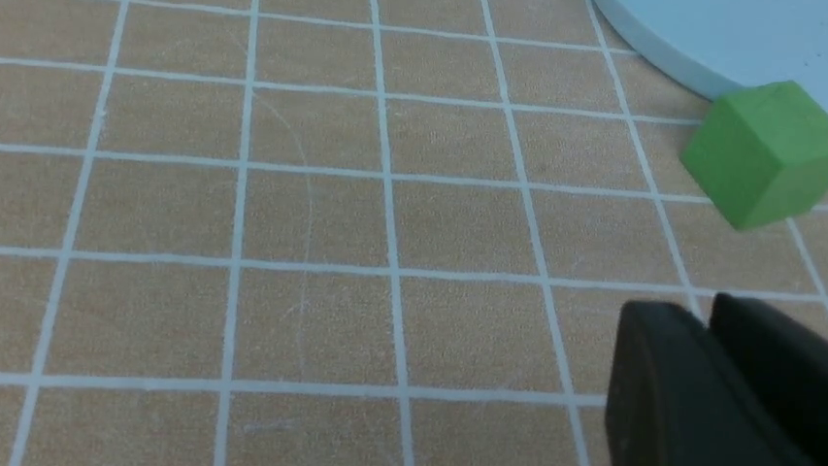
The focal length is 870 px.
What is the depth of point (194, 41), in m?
0.321
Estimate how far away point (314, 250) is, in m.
0.266
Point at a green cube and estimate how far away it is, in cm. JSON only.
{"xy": [767, 153], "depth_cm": 28.4}
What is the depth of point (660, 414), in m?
0.095
